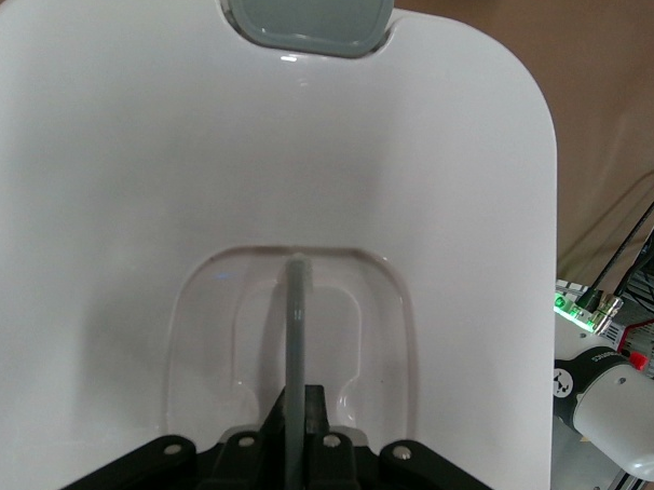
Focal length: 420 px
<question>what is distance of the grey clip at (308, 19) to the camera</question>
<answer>~6.8 inches.</answer>
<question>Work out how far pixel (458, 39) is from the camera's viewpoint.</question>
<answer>~7.2 inches.</answer>
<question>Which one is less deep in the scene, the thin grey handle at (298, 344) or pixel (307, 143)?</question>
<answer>The thin grey handle at (298, 344).</answer>
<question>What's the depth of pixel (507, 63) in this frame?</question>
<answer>~7.4 inches.</answer>
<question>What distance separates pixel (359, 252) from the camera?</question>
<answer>~7.7 inches.</answer>
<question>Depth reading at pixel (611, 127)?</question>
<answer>~22.6 inches.</answer>
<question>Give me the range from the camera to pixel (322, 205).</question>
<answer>~7.5 inches.</answer>
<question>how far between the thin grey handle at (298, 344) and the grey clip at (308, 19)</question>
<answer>~5.1 inches.</answer>
